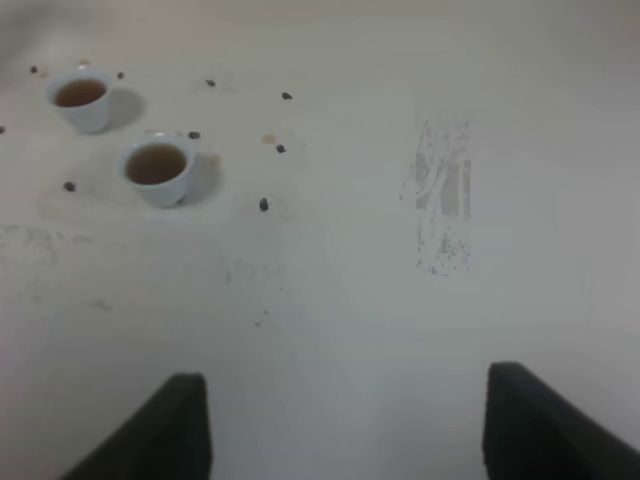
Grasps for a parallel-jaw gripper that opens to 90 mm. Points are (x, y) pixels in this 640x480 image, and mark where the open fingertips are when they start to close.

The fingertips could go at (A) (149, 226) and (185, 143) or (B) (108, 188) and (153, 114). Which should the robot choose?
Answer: A

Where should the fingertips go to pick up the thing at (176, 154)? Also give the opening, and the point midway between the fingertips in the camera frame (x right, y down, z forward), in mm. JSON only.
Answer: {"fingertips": [[104, 197], [216, 165]], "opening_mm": 67, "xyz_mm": [-96, -25, 304]}

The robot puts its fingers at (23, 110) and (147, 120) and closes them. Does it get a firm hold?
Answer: Yes

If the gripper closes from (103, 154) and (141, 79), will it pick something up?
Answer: No

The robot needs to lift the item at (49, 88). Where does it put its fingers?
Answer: [[38, 126], [135, 96]]

